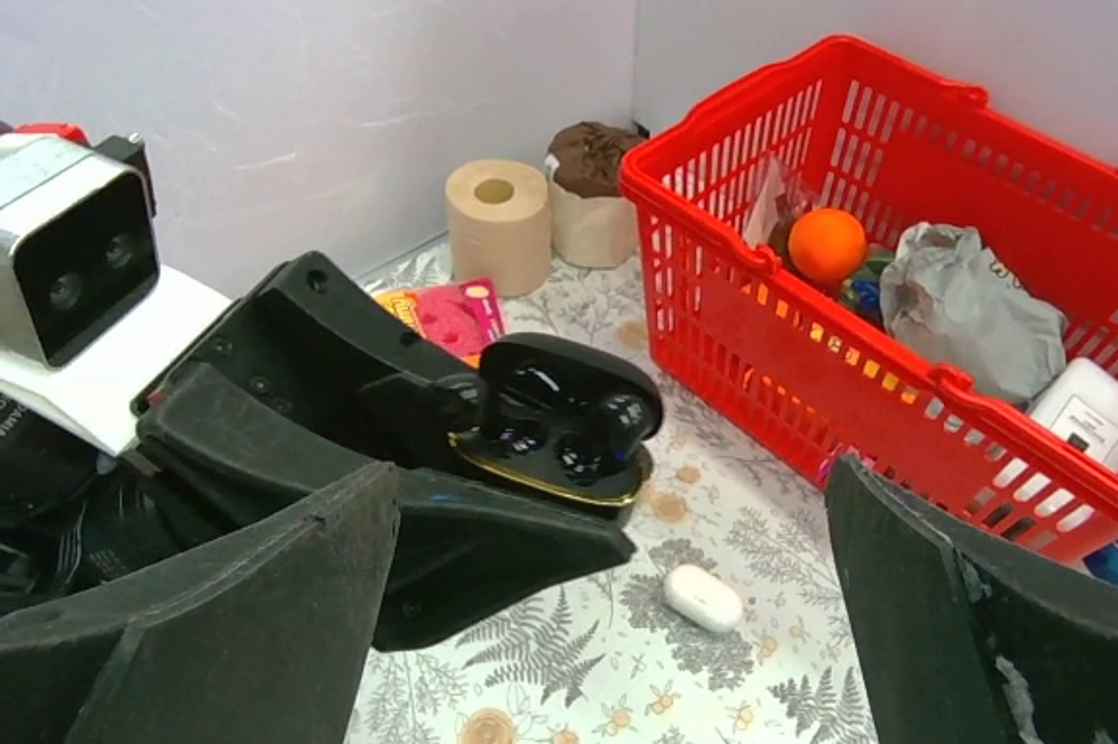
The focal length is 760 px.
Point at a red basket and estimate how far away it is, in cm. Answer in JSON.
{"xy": [904, 145], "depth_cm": 73.8}
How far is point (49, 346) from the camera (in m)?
0.177
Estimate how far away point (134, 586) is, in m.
0.086
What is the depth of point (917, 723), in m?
0.104
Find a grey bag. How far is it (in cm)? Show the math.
Location: (956, 306)
Edges: (896, 258), (1063, 370)
Size in pixels = √((1063 − 896)² + (370 − 258)²) = 201 px
Real size ≈ 17.2 cm
Depth = focal length × real size ÷ size in pixels = 760 × 17.2 ÷ 201 = 65.0 cm
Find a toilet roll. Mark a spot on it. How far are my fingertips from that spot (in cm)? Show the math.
Where the fingertips would meet: at (612, 479), depth ≈ 14.9 cm
Toilet roll: at (496, 198), depth ≈ 78.9 cm
Ahead = object depth − fingertip depth = 78.9 − 14.9 = 64.0 cm
Right of the fingertips ≈ -12.7 cm
Down from the fingertips ≈ -21.0 cm
Total distance = √(ahead² + right² + down²) = √(64.0² + (-12.7)² + (-21.0)²) = 68.5 cm
